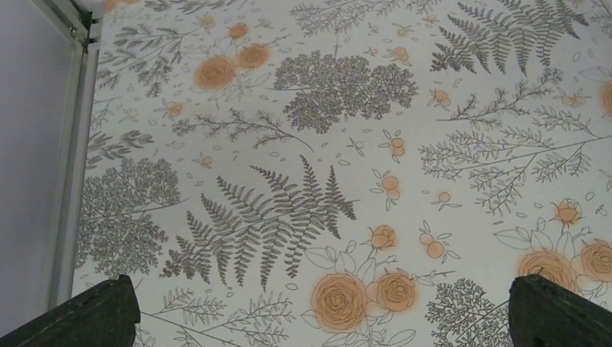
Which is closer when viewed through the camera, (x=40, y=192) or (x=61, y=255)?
(x=61, y=255)

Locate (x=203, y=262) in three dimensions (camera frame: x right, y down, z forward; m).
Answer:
(-0.079, 0.068, 0.311)

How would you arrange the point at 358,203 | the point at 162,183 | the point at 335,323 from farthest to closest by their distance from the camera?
1. the point at 162,183
2. the point at 358,203
3. the point at 335,323

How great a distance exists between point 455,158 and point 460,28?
139 millimetres

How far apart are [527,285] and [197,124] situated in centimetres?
31.9

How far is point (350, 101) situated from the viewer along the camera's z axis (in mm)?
353

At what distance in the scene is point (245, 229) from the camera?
318 mm

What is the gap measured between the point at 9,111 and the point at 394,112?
1.145ft

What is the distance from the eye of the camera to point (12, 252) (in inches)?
13.55

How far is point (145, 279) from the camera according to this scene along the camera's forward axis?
12.25 inches

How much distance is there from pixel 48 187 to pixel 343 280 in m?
0.31

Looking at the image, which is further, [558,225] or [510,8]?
[510,8]

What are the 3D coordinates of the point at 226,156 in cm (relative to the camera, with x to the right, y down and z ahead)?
(-6.8, -1.5, 34.5)

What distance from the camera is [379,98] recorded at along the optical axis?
1.154ft

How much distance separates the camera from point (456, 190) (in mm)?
311

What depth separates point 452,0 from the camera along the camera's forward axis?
38.7 centimetres

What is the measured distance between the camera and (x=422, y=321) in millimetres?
277
